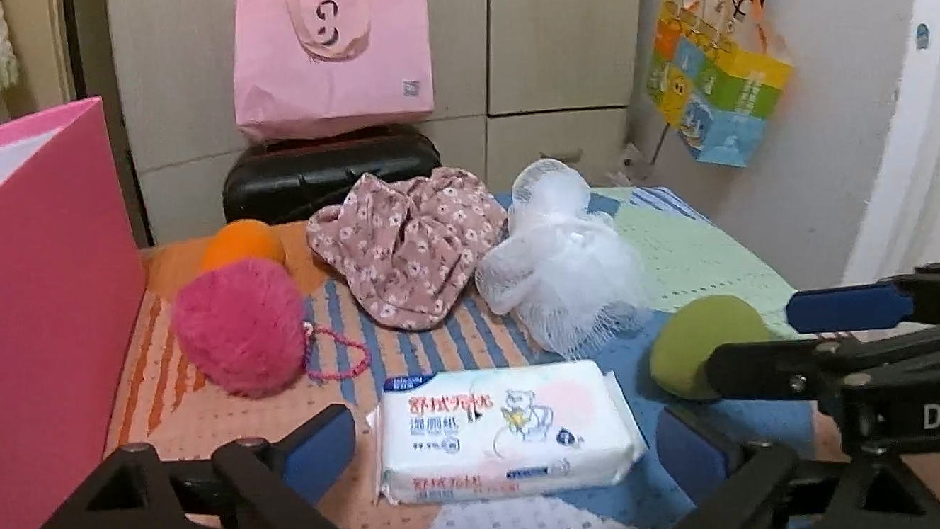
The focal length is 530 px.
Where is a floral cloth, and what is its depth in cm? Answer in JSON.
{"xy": [403, 248], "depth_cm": 23.8}
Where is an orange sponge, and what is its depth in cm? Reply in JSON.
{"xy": [243, 245], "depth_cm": 22.8}
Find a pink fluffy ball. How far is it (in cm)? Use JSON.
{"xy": [240, 326], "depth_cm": 18.8}
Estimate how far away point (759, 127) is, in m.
0.735
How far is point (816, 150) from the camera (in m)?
0.664
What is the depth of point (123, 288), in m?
0.220
